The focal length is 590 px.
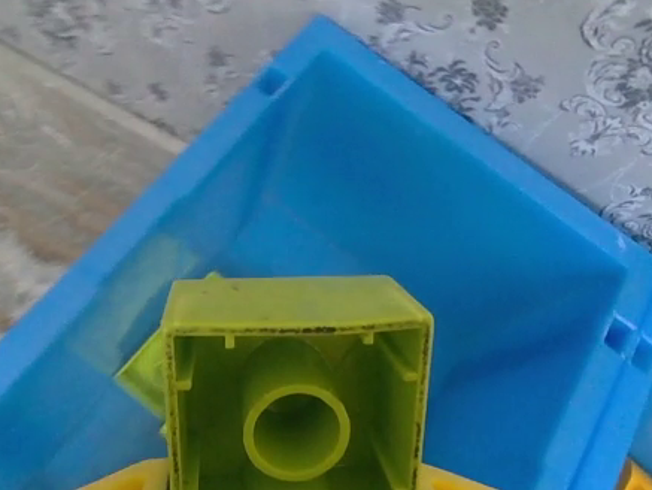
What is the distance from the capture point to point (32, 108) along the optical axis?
0.29m

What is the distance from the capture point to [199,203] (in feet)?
0.63

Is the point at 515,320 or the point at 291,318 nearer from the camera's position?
the point at 291,318

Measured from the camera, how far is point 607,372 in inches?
7.49

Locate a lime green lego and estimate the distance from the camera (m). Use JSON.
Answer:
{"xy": [296, 428], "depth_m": 0.080}

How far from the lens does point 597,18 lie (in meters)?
0.18

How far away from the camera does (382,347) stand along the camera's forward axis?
0.259 feet

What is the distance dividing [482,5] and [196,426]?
6.54 inches

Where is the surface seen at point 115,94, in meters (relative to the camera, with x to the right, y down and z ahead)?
(-0.112, -0.080, 0.308)

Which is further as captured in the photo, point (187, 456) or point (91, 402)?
point (91, 402)

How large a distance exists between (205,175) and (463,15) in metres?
0.10

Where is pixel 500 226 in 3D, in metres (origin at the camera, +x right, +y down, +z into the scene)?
(0.065, -0.007, 0.225)

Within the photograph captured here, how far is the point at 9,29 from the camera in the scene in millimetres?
305

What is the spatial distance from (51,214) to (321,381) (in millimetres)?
241

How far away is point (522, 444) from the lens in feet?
0.62

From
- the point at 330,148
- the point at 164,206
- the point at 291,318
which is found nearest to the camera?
the point at 291,318

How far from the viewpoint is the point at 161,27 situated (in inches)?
10.14

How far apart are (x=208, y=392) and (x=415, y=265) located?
20.3cm
